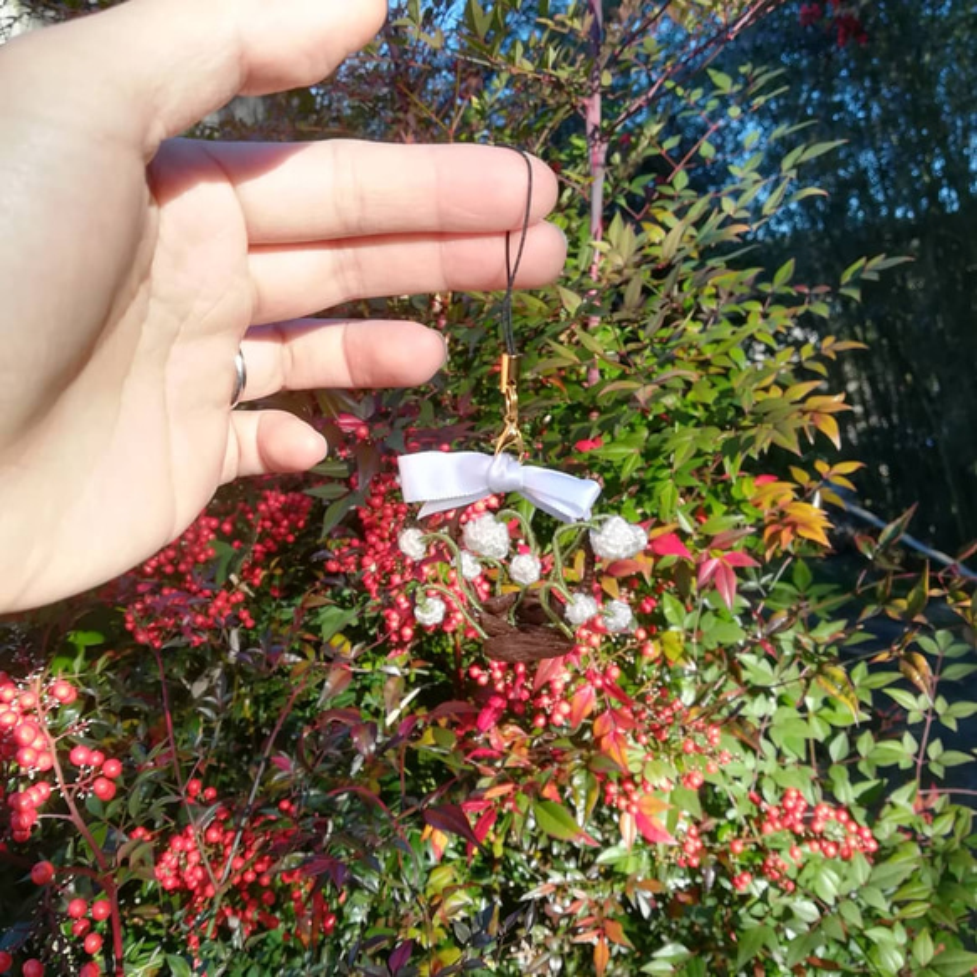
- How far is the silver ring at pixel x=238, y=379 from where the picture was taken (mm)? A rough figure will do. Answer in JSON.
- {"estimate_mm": 201}
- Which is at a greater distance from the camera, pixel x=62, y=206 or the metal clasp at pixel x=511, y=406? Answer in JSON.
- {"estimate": "metal clasp at pixel x=511, y=406"}
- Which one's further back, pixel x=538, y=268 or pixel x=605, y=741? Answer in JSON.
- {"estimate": "pixel x=605, y=741"}
